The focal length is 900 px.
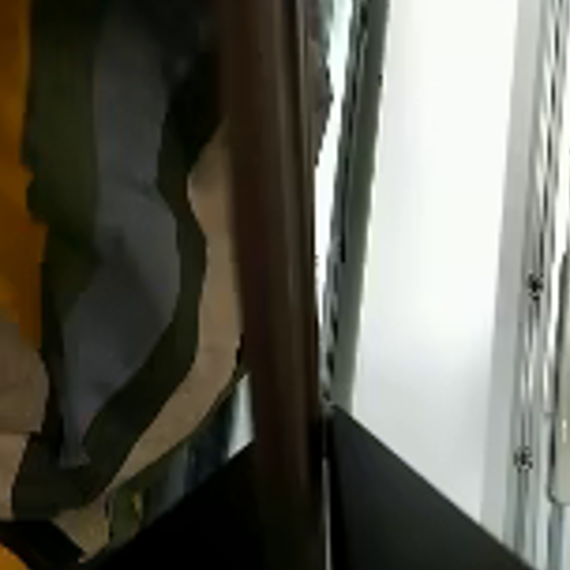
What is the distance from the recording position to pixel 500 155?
0.362 m

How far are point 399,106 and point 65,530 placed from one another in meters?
0.196

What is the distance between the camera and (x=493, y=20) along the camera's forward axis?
0.365 m

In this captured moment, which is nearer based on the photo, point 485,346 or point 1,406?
point 1,406

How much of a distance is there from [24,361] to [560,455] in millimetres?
208

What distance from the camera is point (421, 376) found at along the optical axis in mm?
342

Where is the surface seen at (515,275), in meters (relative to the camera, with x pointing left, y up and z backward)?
(-0.092, 0.004, -0.361)

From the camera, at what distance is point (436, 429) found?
1.127 ft

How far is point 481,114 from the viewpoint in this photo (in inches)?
14.16

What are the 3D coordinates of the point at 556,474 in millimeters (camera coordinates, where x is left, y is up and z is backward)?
(-105, -73, -345)

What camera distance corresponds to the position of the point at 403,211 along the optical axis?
344 mm

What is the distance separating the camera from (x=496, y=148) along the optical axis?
0.361 metres

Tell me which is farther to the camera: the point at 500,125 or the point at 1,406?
the point at 500,125

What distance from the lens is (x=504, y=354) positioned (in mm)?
356

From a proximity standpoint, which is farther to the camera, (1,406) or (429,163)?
(429,163)

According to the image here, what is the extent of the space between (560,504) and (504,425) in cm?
3.6

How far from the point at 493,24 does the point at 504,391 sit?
148 mm

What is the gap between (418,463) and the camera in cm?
34.0

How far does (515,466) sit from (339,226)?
0.388ft

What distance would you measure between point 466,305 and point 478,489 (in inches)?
2.83

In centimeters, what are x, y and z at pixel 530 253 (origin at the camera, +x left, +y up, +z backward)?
(-9.9, 1.3, -36.2)
